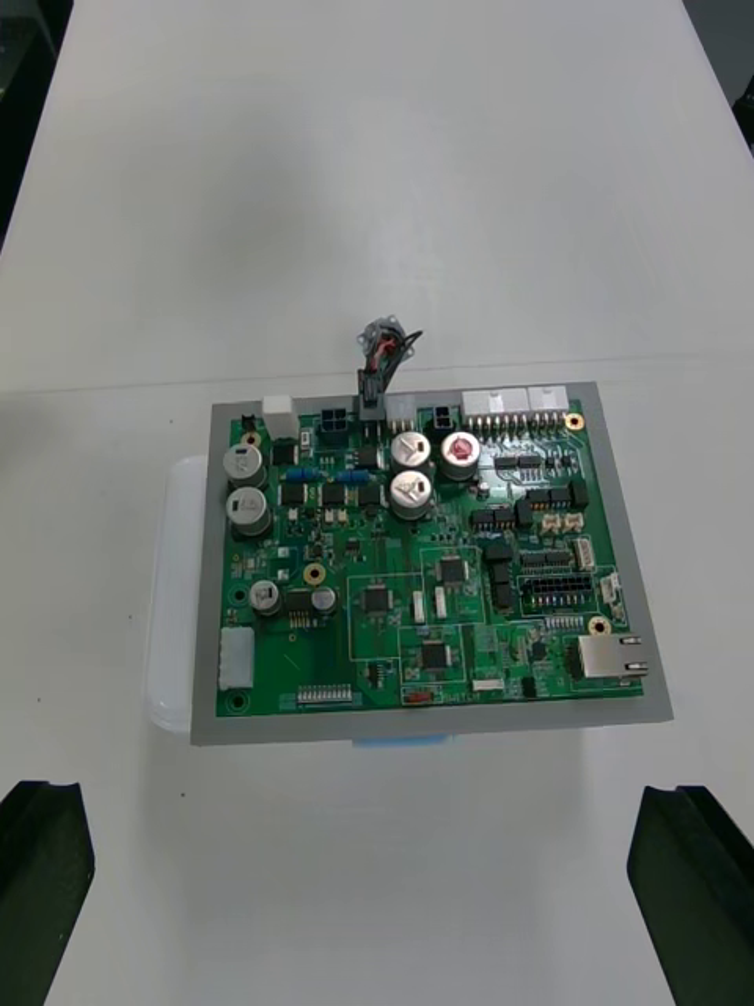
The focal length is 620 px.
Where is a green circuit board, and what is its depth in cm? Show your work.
Position in the image: (503, 582)
Opposite edges: (224, 568), (611, 548)
Apparent size = sqrt((611 - 224)**2 + (568 - 548)**2) = 388 px
Physical size ~ 17.0 cm
Distance = focal length * physical size / apparent size = 620 * 17.0 / 388 = 27.2 cm
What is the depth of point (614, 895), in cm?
33.4
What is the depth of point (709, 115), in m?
0.61
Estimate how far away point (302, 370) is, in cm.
49.1
